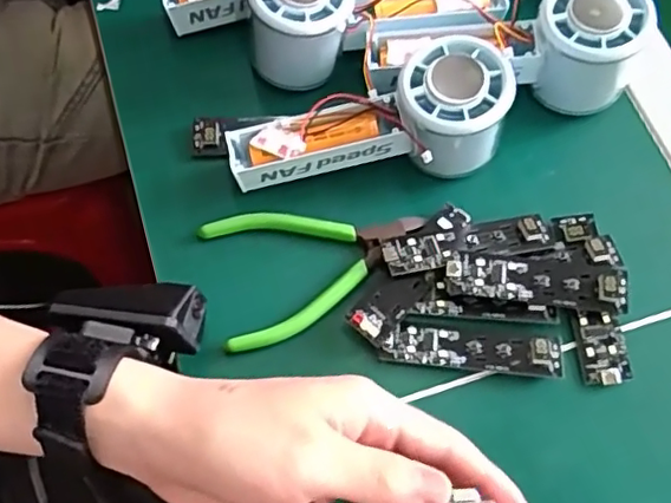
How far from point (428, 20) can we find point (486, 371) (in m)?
0.201

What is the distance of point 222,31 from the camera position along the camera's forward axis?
0.427 metres

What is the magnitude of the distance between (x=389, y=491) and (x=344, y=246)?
155 millimetres

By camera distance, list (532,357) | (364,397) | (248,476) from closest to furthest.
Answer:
(248,476)
(364,397)
(532,357)

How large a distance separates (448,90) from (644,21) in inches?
4.50

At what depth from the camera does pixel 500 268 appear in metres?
0.350

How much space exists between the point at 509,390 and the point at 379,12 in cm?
22.3

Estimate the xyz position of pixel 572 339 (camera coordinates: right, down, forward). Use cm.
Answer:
(12.3, 4.6, 35.0)

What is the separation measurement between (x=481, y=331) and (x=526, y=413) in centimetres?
4.6

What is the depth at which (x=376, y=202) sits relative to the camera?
14.82 inches

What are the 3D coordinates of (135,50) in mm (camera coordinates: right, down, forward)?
(-133, -134, 440)

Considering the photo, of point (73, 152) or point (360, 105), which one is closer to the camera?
point (360, 105)

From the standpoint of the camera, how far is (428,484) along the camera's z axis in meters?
0.248

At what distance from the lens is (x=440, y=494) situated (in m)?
0.246

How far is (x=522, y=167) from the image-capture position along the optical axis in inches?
15.27

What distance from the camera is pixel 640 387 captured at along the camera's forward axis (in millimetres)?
344

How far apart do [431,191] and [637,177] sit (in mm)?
117

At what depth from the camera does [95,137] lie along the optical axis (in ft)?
2.007

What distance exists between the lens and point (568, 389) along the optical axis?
34.1cm

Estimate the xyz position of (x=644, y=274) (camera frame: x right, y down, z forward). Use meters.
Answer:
(0.165, 0.012, 0.362)

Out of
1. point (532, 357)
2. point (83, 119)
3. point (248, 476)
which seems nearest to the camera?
point (248, 476)

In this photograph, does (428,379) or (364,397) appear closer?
(364,397)

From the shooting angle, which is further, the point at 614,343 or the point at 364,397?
the point at 614,343
